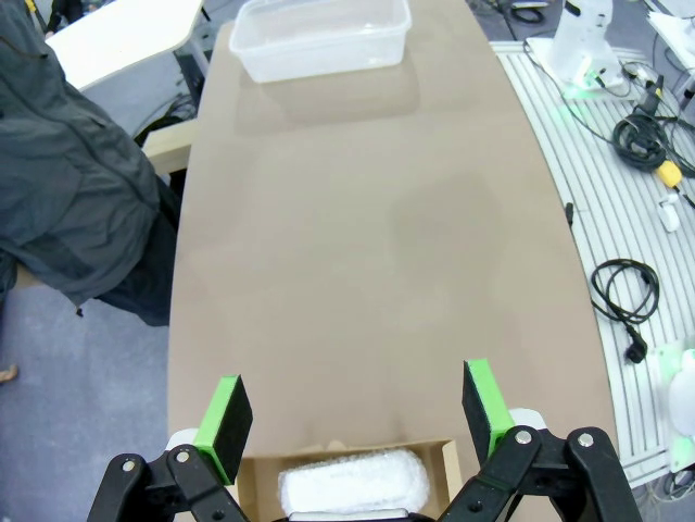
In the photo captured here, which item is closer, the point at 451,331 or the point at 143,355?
the point at 451,331

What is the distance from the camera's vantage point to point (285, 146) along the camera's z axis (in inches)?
24.93

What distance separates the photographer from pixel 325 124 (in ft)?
2.107

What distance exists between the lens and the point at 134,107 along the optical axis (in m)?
2.088

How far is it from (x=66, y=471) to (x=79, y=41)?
1802 mm

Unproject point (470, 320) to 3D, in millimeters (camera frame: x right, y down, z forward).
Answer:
(157, 69, 491)

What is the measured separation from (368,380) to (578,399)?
0.912ft

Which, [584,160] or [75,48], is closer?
[584,160]

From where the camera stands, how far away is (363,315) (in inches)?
20.06

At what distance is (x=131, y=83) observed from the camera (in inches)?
86.48

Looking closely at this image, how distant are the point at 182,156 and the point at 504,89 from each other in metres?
1.406

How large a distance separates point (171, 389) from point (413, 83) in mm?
645

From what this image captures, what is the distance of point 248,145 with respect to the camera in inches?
25.39

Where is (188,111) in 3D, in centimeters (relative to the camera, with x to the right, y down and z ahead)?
(-89.7, -86.3, 195.5)

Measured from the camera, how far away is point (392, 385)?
471mm

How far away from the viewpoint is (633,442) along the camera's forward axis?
501mm

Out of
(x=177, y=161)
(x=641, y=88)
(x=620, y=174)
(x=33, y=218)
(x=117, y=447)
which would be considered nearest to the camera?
(x=33, y=218)

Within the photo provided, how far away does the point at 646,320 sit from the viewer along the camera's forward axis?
573mm

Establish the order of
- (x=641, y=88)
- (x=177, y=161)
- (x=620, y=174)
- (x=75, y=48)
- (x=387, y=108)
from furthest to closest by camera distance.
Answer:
1. (x=177, y=161)
2. (x=75, y=48)
3. (x=641, y=88)
4. (x=620, y=174)
5. (x=387, y=108)

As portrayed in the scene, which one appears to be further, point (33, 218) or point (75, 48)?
point (75, 48)

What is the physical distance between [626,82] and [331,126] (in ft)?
2.664

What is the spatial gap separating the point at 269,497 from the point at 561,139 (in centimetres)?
85.7

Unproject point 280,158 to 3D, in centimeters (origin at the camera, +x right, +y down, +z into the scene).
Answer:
(-11.3, -17.8, 62.4)
